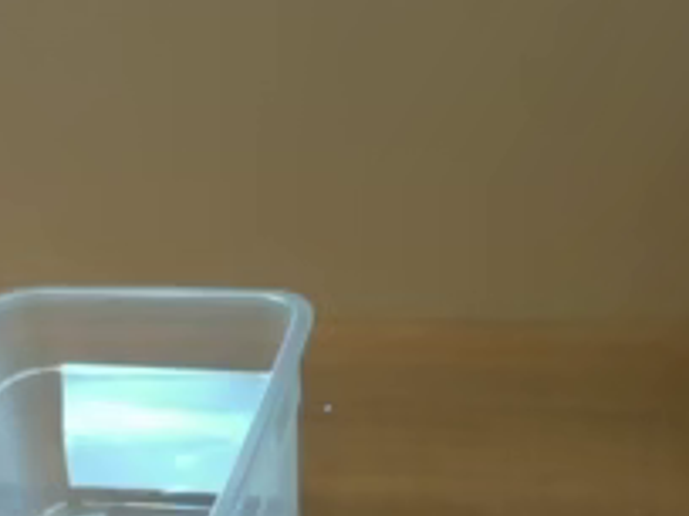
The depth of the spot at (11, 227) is 632 millimeters.
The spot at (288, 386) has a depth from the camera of 374 millimeters.
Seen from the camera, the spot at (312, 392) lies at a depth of 551 millimeters.
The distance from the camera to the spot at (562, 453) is 490 millimeters.
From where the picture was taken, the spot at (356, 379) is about 565 millimeters away.
